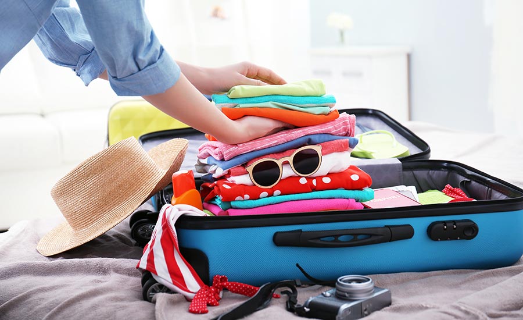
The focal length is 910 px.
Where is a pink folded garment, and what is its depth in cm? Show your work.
Position in the image: (289, 208)
Edge pixels: (204, 208), (361, 204)
Size in the image = √((361 - 204)² + (208 - 204)²) = 157 px
True size ≈ 27.8 cm
Depth = focal length × true size / size in the image = 910 × 27.8 / 157 = 161.1 cm
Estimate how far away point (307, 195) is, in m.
1.622
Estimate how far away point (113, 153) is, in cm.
181.8
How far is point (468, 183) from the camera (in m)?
1.823
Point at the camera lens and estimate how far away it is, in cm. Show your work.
Position in the image: (354, 287)
Edge pixels: (336, 288), (373, 287)
Size in the image = √((373 - 336)² + (288 - 287)²) = 37 px
True size ≈ 5.8 cm
Depth = focal length × true size / size in the image = 910 × 5.8 / 37 = 142.6 cm
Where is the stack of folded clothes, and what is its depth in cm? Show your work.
Position in the image: (285, 155)
Edge pixels: (196, 166), (356, 143)
Size in the image = √((356 - 196)² + (166 - 143)²) = 162 px
True size ≈ 29.2 cm
Depth = focal length × true size / size in the image = 910 × 29.2 / 162 = 164.0 cm
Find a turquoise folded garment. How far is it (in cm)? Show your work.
Position in the image: (300, 196)
Edge pixels: (211, 202), (373, 192)
Size in the image = √((373 - 211)² + (202 - 192)²) = 162 px
True size ≈ 28.9 cm
Depth = focal length × true size / size in the image = 910 × 28.9 / 162 = 162.3 cm
